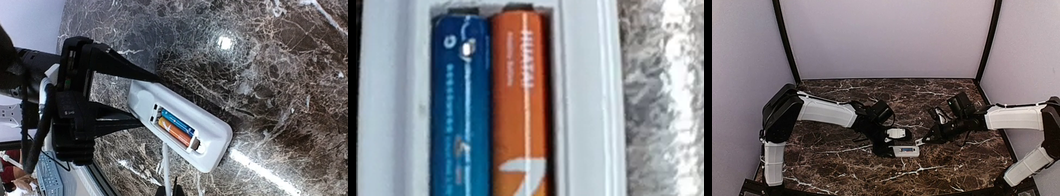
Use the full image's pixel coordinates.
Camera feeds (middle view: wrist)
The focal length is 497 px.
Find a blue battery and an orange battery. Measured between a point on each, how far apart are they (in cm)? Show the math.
Blue battery: pixel (460, 137), depth ≈ 8.4 cm
Orange battery: pixel (519, 137), depth ≈ 8.3 cm
Difference in the image plane ≈ 1.0 cm
Depth difference = 8.4 - 8.3 = 0.1 cm
Total distance = √(difference in the image plane² + depth difference²) = √(1.0² + 0.1²) = 1.0 cm
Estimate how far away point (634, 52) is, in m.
0.105
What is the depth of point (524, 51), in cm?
8.5
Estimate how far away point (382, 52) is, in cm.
8.8
